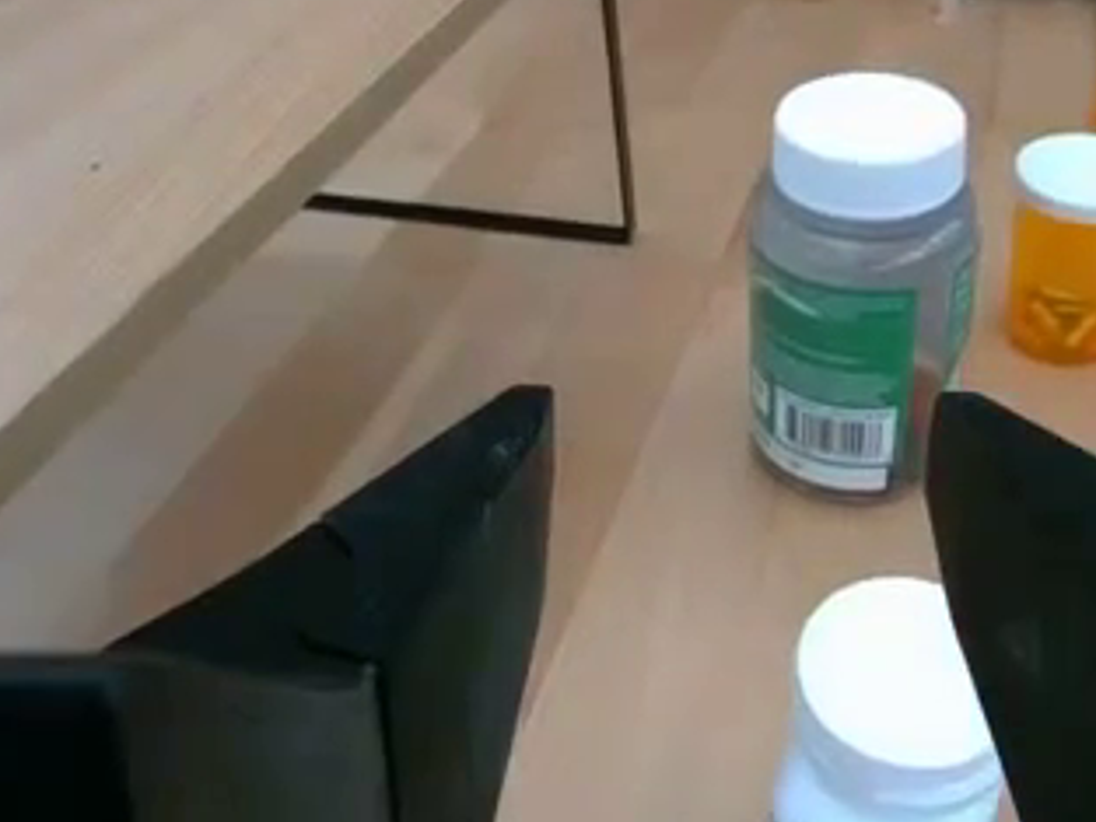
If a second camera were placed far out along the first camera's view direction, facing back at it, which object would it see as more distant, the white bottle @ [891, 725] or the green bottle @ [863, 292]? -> the white bottle
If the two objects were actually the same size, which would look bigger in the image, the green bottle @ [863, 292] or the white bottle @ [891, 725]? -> the white bottle
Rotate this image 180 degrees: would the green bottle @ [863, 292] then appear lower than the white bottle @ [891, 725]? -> yes
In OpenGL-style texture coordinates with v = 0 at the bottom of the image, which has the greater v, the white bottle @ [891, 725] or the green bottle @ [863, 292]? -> the green bottle
